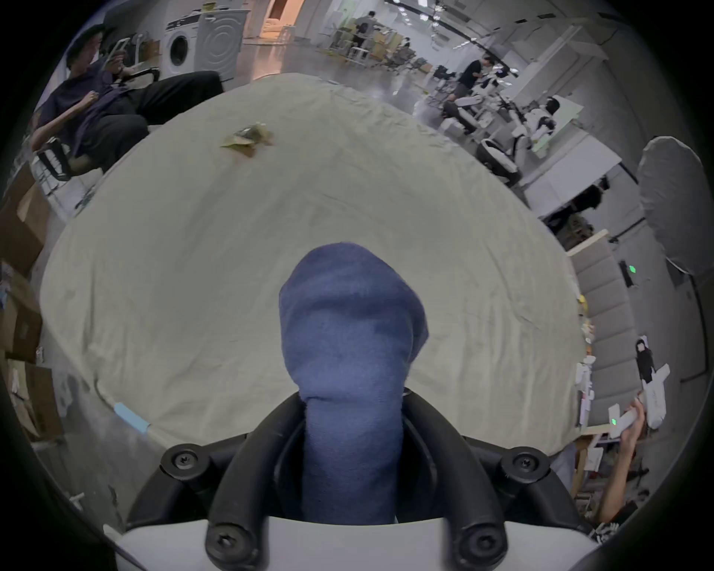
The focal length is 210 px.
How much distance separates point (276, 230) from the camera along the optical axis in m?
0.26

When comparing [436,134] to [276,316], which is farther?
[436,134]

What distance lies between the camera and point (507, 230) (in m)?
0.55

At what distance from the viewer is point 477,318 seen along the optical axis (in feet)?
1.11

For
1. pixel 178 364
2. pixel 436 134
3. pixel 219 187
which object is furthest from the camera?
pixel 436 134

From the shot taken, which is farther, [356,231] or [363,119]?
[363,119]

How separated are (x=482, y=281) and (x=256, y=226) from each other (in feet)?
1.35

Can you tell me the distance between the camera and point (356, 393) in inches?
2.73

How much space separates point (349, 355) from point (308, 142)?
0.43 meters

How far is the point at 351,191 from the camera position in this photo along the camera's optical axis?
0.34m

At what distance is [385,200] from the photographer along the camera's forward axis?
360 mm

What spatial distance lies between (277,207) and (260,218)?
0.102 feet

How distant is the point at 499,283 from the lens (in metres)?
0.41

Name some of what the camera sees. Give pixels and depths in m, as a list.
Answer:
- navy shirt [349,333]: 0.078 m
- green bed sheet [192,251]: 0.203 m

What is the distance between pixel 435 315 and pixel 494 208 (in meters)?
0.54

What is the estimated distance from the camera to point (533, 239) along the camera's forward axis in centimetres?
66.7

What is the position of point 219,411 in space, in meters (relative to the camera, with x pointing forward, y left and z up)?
(0.156, 0.135, -0.122)

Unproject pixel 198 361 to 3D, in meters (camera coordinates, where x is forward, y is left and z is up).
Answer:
(0.166, 0.160, -0.075)
